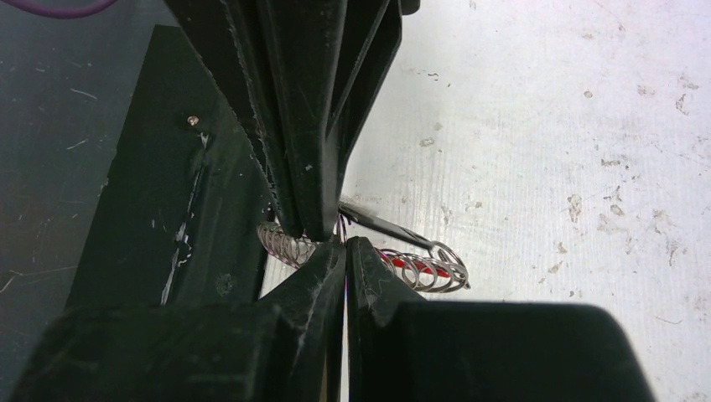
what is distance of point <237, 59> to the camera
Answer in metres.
0.08 metres
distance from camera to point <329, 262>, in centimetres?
11 centimetres
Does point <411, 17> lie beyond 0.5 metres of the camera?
No
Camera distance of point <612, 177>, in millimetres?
284 millimetres
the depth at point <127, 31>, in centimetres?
32 centimetres
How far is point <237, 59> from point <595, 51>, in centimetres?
35 centimetres
